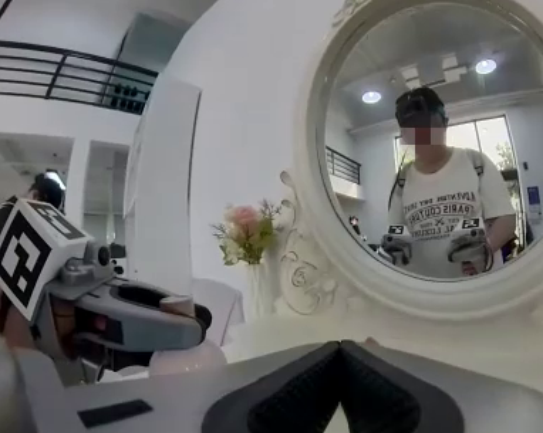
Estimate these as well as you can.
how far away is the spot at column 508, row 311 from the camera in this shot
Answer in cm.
about 14.0 cm
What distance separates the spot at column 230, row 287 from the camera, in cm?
about 72.7 cm
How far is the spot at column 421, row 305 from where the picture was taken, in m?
about 0.230 m
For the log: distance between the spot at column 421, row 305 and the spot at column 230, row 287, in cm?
about 61.4 cm
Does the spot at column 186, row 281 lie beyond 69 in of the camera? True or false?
false
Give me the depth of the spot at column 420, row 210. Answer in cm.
about 28.3 cm
